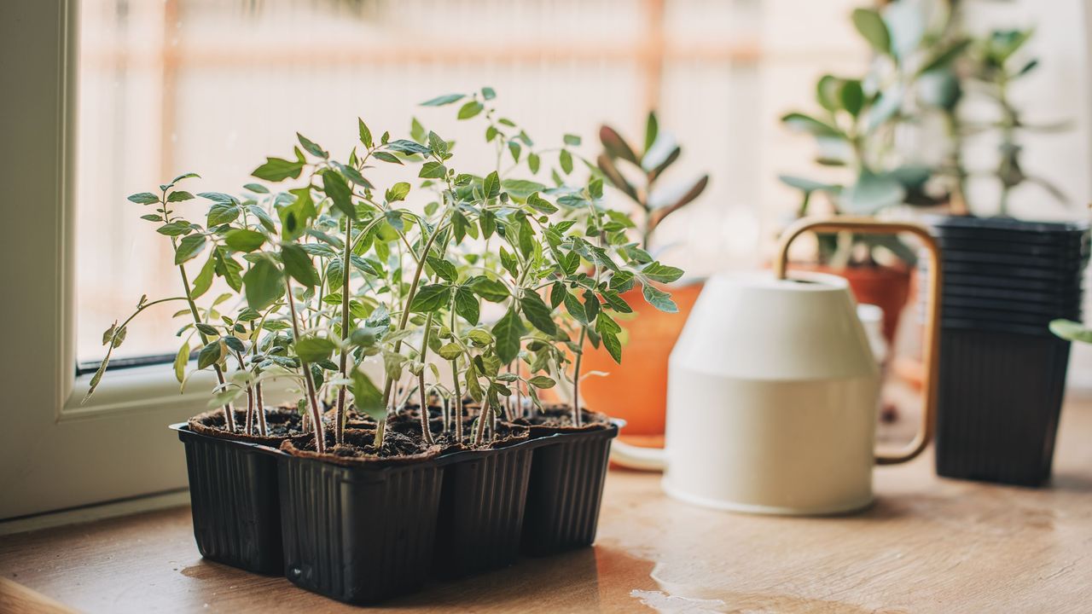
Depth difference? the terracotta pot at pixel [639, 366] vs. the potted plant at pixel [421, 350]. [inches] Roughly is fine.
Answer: roughly 8 inches
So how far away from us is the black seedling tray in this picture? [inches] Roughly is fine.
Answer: roughly 24 inches
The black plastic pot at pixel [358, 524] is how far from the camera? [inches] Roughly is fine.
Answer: roughly 22 inches
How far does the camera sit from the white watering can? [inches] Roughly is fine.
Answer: roughly 28 inches
